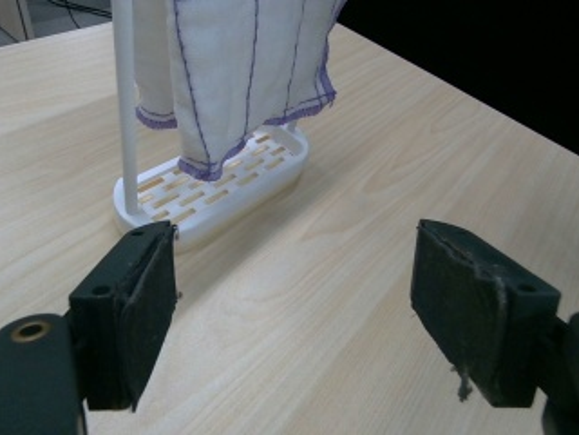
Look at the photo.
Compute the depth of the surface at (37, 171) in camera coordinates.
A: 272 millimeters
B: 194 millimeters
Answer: A
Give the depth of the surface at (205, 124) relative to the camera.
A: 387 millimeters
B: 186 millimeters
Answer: B
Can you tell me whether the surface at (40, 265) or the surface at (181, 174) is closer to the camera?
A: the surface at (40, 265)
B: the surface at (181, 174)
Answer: A
